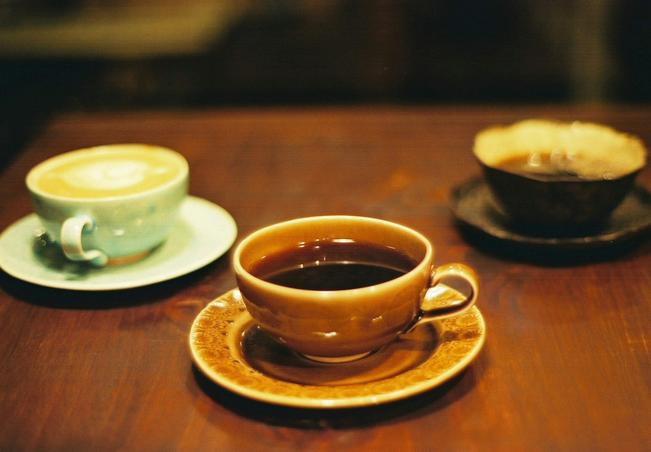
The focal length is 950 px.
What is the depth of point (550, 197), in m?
0.571
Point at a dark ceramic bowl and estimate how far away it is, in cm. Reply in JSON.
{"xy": [558, 172], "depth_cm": 64.3}
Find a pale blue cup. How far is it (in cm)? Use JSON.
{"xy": [110, 200], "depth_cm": 55.9}
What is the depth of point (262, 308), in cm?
45.6
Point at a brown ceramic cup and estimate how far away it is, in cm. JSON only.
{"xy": [346, 307], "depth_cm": 44.0}
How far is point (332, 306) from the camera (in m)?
0.440
